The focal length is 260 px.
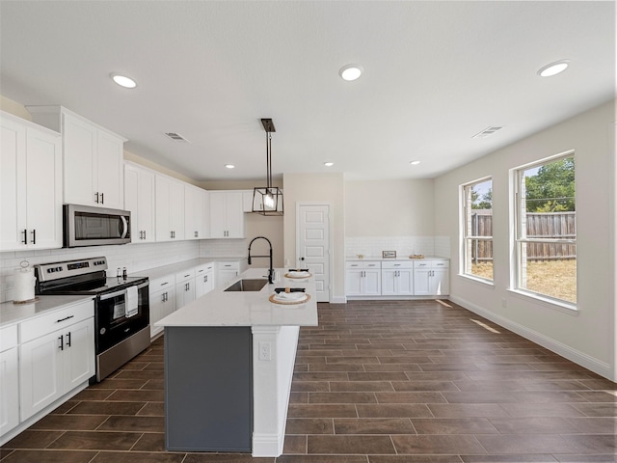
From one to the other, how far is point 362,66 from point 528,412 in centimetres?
296

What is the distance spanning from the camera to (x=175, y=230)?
4.51 metres

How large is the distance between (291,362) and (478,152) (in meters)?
4.01

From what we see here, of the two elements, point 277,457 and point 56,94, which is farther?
point 56,94

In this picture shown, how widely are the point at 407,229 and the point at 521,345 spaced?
127 inches

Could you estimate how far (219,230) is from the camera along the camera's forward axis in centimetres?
573

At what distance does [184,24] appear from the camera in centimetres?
151

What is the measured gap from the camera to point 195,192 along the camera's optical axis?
16.9 ft

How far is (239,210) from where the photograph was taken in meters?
5.73

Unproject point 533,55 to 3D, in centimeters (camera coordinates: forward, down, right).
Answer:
(179, -119, 152)

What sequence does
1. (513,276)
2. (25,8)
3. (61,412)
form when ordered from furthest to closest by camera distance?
(513,276)
(61,412)
(25,8)

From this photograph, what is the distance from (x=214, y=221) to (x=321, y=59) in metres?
4.57

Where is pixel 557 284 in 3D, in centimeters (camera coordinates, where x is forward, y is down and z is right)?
(316, 63, 298)

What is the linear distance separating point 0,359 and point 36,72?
2.00m

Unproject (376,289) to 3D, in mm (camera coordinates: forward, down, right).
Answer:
(5527, 1219, 1421)

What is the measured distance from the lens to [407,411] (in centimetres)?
212

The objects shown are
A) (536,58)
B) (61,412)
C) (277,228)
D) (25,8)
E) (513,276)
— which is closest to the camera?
(25,8)

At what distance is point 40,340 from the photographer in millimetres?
1991

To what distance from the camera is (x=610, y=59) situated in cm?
185

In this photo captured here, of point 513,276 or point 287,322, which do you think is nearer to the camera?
point 287,322

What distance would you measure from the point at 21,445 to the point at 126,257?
235cm

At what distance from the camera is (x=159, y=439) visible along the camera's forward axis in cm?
187

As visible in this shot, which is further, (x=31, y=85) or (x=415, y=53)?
(x=31, y=85)
